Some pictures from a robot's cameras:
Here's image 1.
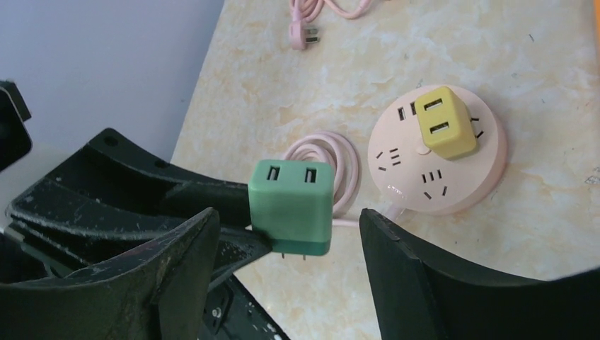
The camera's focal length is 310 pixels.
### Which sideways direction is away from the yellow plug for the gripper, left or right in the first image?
Left

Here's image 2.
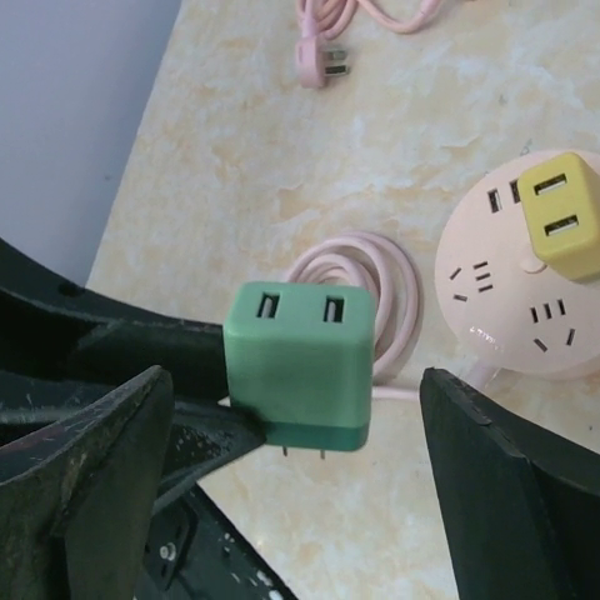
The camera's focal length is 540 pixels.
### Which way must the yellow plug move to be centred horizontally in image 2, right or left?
Left

